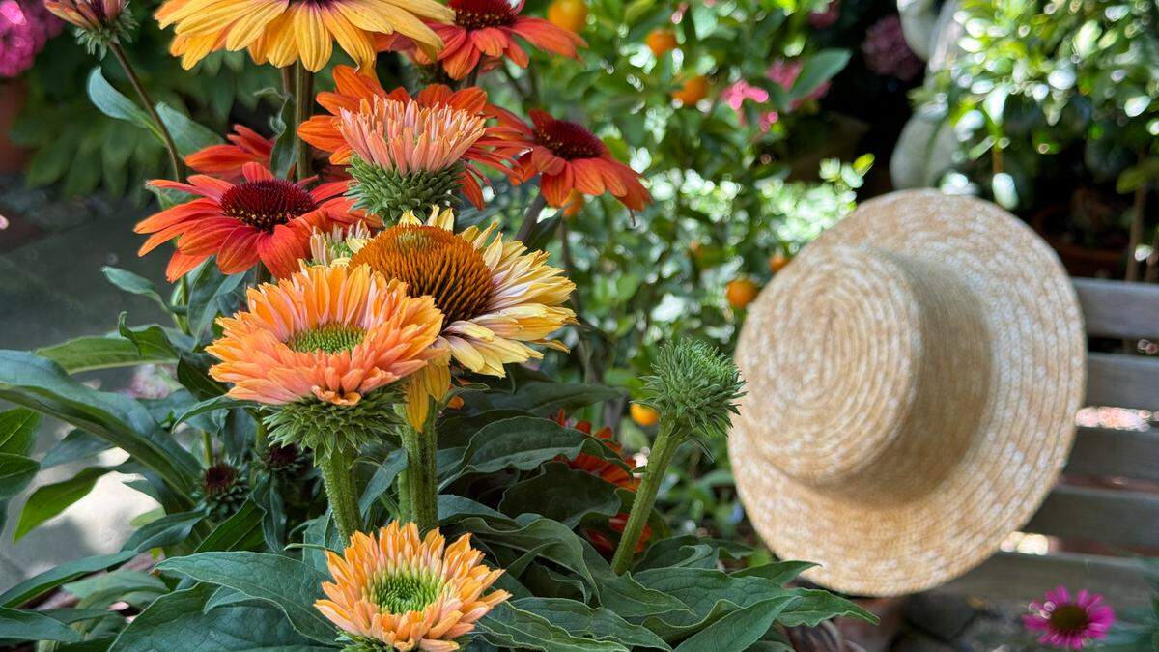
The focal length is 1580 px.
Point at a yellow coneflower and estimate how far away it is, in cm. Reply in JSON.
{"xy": [471, 295], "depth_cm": 58.0}
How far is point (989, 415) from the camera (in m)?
1.355
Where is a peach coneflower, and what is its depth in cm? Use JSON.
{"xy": [324, 338], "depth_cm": 53.6}
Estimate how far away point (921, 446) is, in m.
1.333
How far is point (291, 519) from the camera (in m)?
0.736
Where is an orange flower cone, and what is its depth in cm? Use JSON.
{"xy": [407, 588], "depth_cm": 52.2}
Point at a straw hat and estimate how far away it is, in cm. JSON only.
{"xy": [906, 392], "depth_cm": 128.3}
